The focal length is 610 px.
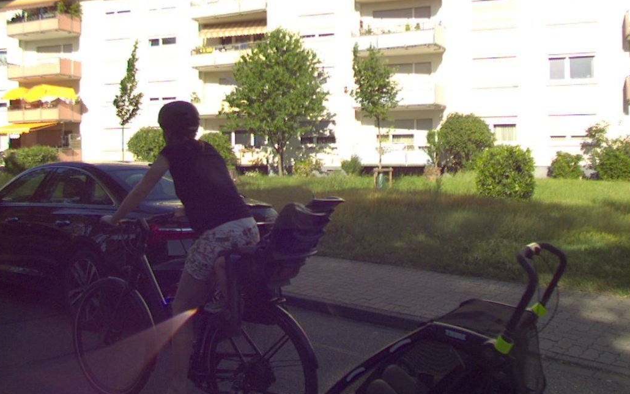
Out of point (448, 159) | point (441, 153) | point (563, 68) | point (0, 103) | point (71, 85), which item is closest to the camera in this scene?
point (441, 153)

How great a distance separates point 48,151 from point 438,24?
2653 cm

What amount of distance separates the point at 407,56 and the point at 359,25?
3.74 metres

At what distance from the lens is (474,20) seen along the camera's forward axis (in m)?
29.2

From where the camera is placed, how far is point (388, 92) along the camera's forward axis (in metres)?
18.8

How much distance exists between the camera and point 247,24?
33406mm

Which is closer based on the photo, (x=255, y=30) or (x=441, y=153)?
(x=441, y=153)

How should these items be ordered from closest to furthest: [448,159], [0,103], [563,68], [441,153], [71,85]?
[441,153], [448,159], [563,68], [71,85], [0,103]

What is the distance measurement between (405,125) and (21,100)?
81.3 feet

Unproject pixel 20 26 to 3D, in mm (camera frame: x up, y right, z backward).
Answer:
(11069, -19661, -39332)

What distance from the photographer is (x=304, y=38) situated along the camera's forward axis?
105ft

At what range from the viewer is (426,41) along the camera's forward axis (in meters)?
28.2

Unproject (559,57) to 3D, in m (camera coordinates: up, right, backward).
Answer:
(6.26, 11.27, -28.07)

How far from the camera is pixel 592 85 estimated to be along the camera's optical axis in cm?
2781

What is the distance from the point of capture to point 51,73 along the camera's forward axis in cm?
3968

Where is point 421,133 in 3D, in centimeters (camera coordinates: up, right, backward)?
(314, 533, -3068)

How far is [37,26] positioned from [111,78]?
5798 millimetres

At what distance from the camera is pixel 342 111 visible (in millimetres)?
31401

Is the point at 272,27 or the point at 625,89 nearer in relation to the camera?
the point at 625,89

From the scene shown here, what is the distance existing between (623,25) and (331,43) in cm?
1369

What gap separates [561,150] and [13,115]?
33072mm

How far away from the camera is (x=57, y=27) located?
3680cm

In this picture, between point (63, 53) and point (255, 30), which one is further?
point (63, 53)
